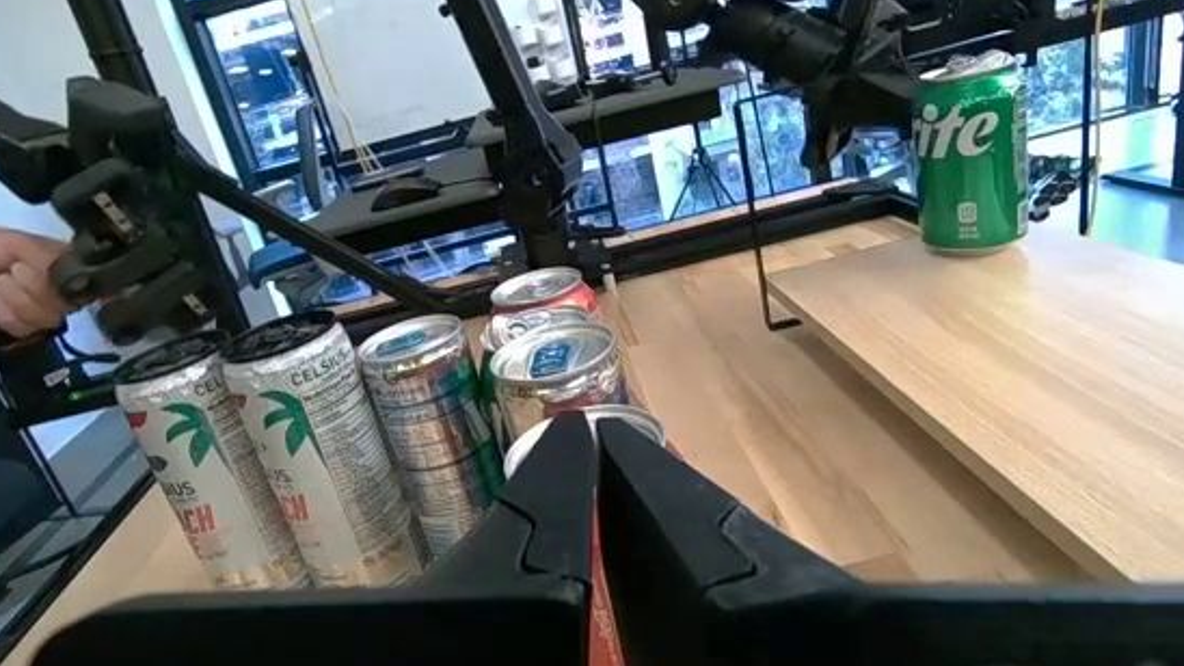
Taking its longest dimension, the green canned beverage at x=971, y=148 measures about 12.8 cm.
The green canned beverage at x=971, y=148 sits 45.1 cm from the camera.
